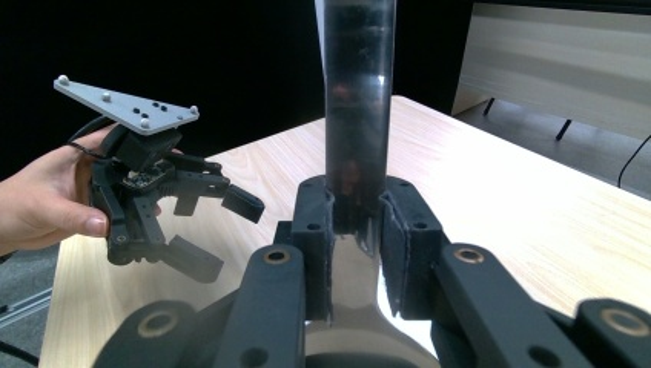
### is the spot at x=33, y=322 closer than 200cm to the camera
Yep.

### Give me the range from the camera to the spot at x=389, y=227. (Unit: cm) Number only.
8.8

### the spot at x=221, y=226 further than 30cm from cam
Yep.

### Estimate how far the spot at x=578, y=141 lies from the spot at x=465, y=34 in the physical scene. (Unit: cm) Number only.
92.4

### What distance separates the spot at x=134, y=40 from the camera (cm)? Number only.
68.3

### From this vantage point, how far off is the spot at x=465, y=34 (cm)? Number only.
118.2

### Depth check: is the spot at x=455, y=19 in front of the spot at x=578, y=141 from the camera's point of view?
Yep.

